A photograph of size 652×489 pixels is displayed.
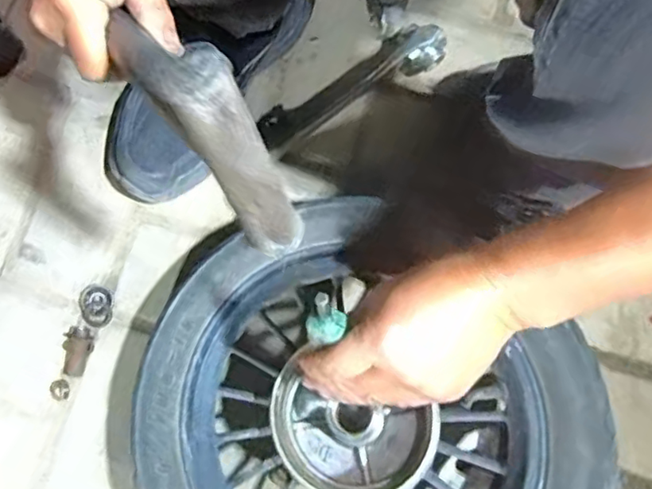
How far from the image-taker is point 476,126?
57.3cm

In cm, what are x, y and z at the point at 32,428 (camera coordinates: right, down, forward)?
(-26.8, 16.4, 50.8)

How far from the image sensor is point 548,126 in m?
0.34

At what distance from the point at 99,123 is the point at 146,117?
74 mm

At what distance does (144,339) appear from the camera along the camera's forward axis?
0.54 meters

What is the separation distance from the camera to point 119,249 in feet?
1.78

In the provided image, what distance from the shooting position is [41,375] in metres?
0.51

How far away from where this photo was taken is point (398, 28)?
588 mm

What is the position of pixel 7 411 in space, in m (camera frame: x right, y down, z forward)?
(-0.291, 0.150, 0.506)

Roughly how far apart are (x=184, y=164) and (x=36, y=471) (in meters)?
0.30

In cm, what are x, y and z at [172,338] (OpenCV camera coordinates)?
(-13.1, 7.6, 47.5)

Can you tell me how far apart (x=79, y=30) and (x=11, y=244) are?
0.968 ft

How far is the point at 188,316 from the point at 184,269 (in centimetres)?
8.1

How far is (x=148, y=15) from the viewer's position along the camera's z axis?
0.32 meters

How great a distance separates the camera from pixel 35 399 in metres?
0.51

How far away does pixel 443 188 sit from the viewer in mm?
574
